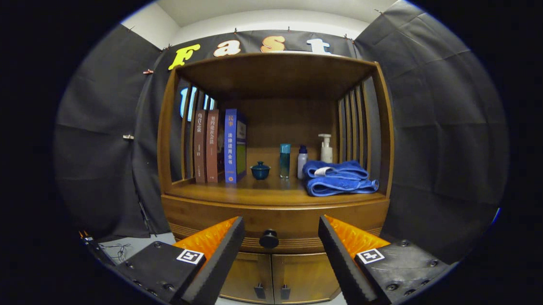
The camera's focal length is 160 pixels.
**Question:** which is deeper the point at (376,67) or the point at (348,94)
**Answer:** the point at (348,94)

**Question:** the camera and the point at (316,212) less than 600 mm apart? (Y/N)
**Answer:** Y

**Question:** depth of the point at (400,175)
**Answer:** 671 mm

